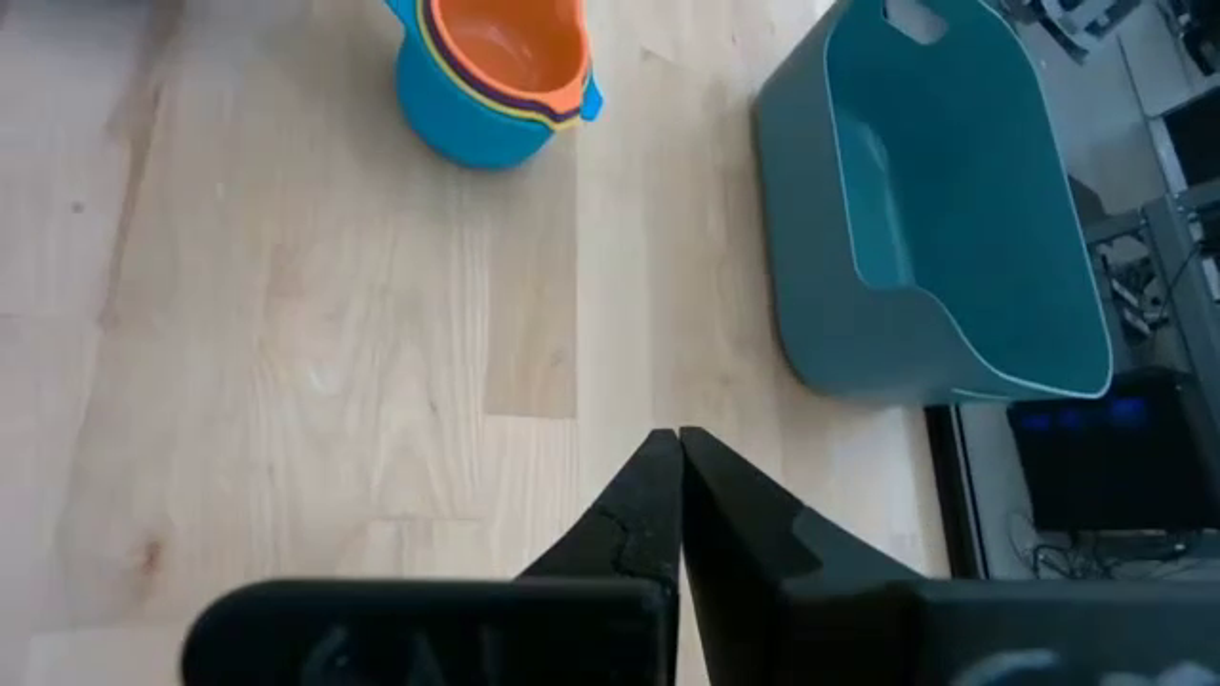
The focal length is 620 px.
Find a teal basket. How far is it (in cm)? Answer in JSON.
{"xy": [938, 305], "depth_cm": 28.8}
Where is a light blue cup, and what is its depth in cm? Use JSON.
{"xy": [485, 140], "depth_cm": 27.6}
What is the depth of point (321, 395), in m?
0.244
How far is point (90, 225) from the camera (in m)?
0.217
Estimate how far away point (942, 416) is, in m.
0.458
